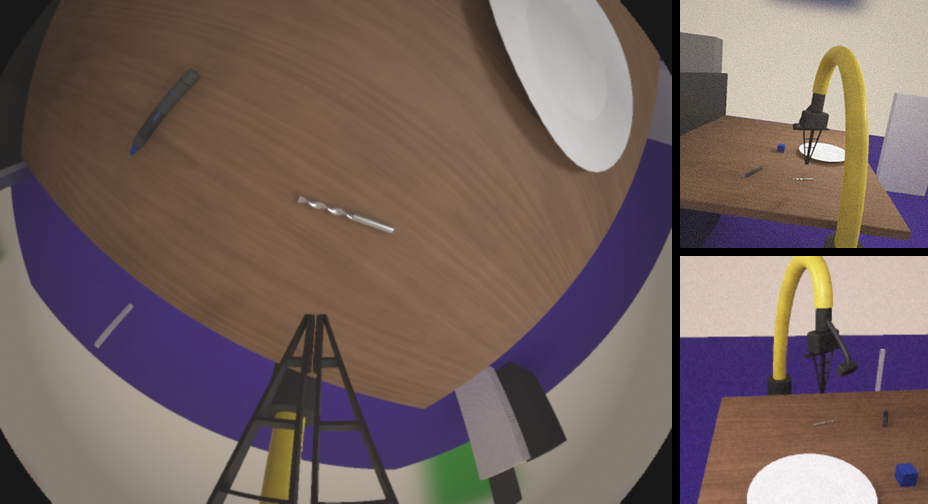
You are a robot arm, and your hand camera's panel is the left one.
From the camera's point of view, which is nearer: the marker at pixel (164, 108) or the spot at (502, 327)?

The marker at pixel (164, 108)

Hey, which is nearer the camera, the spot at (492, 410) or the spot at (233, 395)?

The spot at (492, 410)

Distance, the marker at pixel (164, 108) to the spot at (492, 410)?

About 2256 mm

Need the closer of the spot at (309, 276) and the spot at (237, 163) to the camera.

The spot at (237, 163)

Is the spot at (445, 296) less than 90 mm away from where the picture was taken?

No

